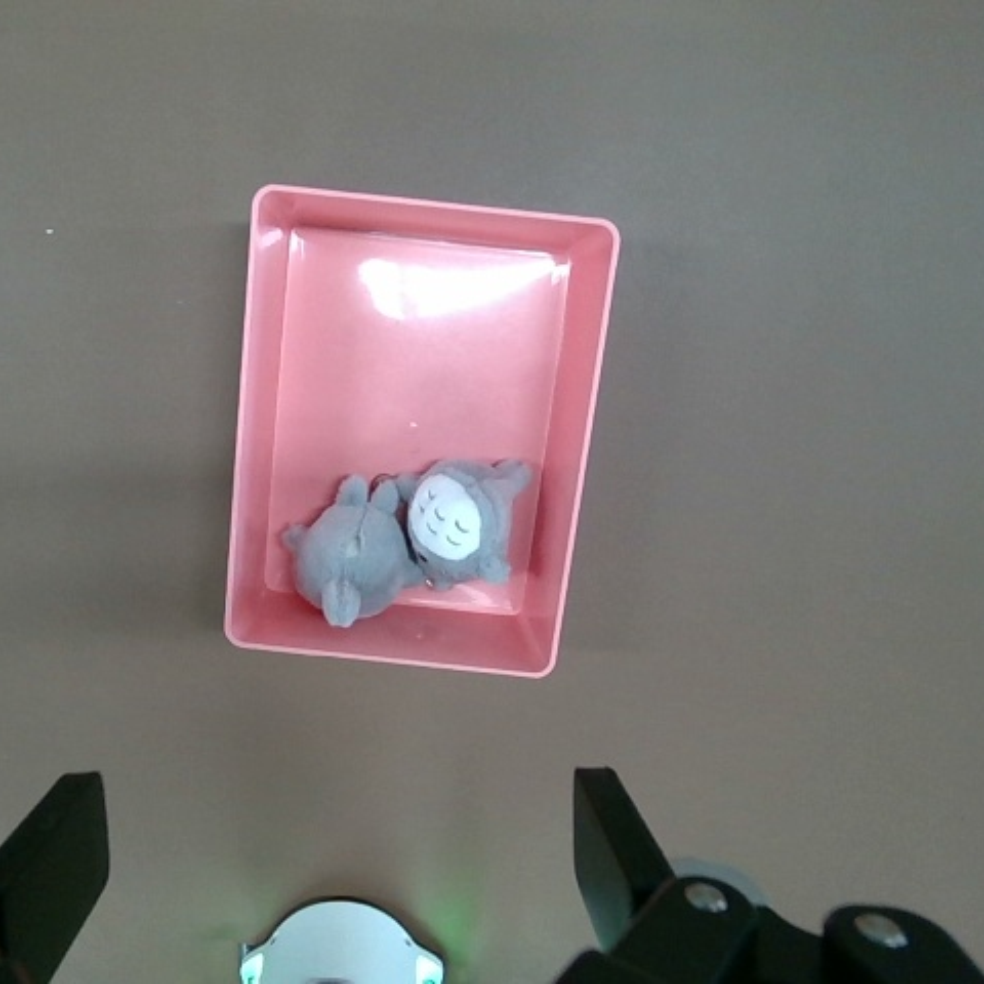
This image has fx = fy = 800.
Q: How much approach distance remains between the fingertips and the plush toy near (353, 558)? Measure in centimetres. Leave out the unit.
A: 43
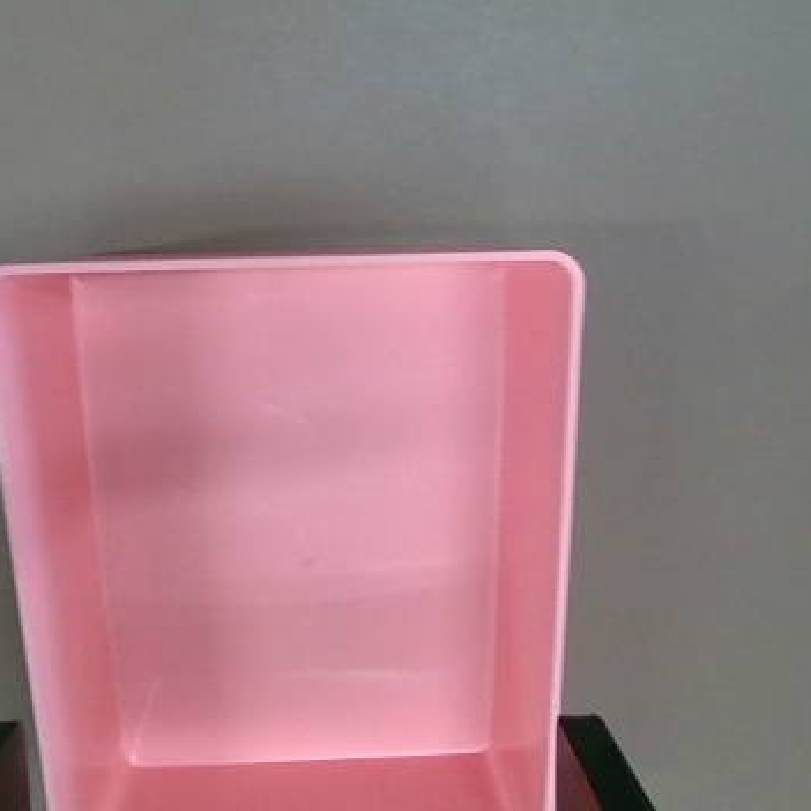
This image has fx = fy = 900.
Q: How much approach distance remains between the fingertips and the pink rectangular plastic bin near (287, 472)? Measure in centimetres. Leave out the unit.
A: 32
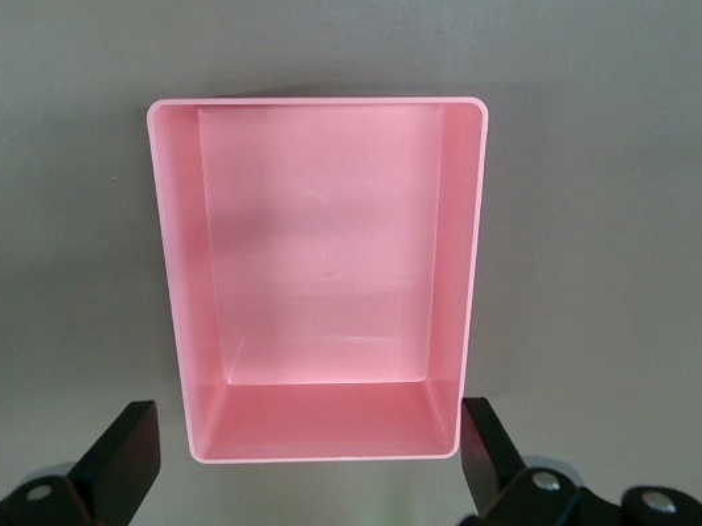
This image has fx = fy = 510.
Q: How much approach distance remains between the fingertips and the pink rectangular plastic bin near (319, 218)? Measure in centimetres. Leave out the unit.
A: 33
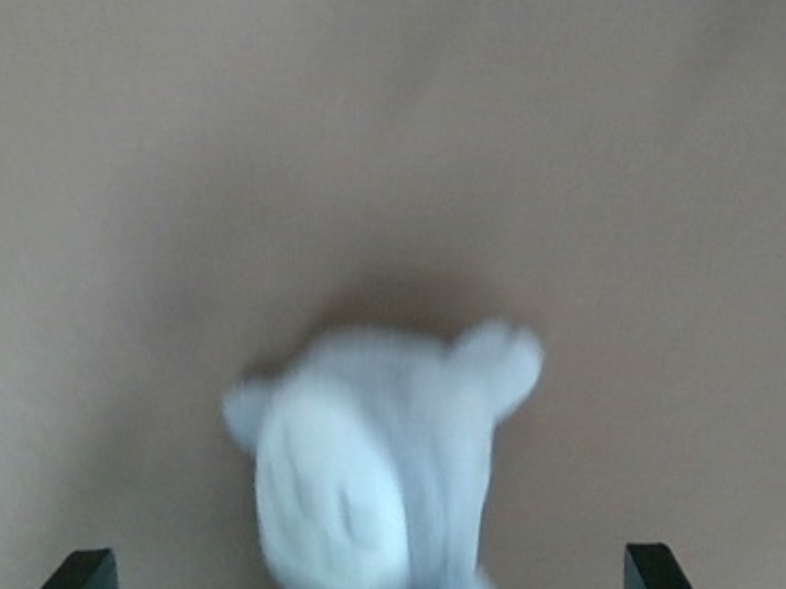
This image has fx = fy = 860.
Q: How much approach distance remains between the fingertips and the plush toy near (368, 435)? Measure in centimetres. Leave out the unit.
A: 7
